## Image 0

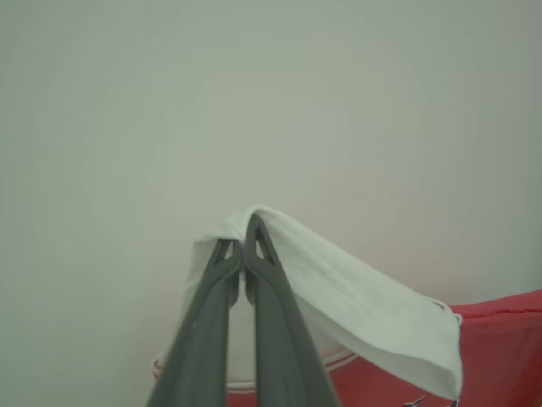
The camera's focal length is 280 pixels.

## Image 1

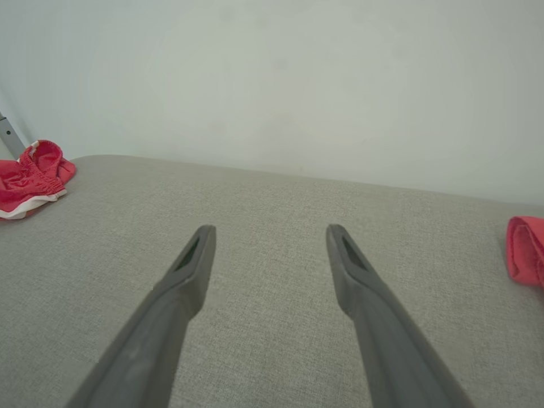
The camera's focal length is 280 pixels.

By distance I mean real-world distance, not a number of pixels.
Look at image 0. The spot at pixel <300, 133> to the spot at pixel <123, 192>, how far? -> Best guess: 0.18 m.
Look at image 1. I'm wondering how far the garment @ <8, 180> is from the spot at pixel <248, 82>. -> Roughly 0.41 m.
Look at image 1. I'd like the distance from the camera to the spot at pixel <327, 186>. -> I'd estimate 0.39 m.
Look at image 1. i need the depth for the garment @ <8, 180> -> Roughly 0.42 m.
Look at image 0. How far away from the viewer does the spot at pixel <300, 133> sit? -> Looks like 0.29 m.
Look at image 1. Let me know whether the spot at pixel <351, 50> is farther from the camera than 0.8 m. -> nope
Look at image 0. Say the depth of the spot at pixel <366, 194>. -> That's 0.30 m.
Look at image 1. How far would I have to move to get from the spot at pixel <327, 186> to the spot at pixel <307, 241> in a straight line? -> 0.13 m or so.
